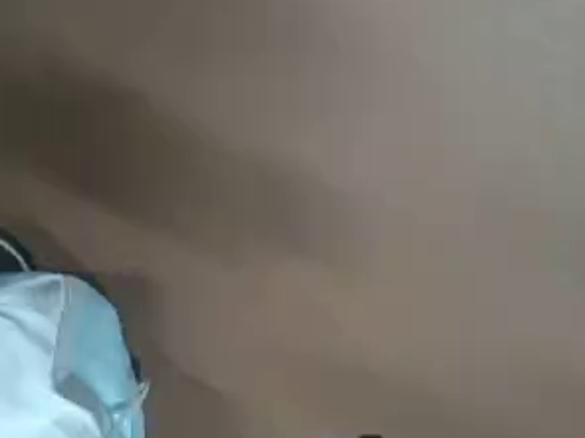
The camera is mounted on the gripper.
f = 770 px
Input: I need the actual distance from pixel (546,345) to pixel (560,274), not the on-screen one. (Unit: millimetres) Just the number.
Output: 30
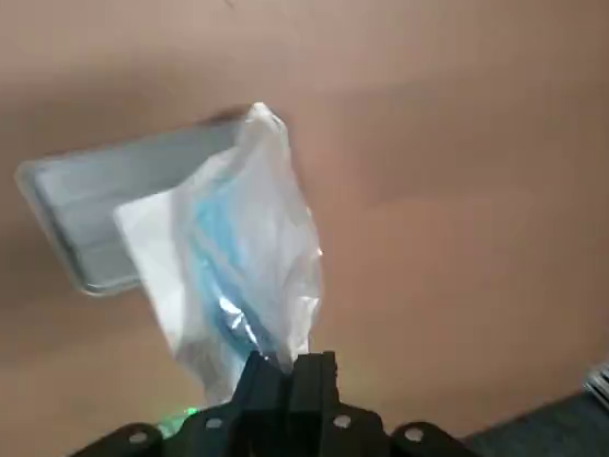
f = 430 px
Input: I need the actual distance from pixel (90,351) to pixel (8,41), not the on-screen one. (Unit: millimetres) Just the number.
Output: 319
